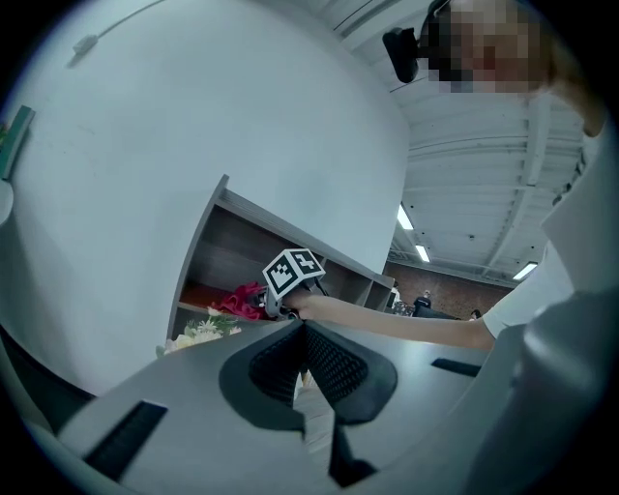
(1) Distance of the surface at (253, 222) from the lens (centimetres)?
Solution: 28.6
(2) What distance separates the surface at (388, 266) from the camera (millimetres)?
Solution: 5637
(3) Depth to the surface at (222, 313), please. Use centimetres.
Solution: 26.4
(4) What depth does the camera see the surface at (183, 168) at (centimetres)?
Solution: 27.9
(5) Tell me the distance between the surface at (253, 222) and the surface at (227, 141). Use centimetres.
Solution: 28.1
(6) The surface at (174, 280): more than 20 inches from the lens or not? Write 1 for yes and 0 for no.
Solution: 0
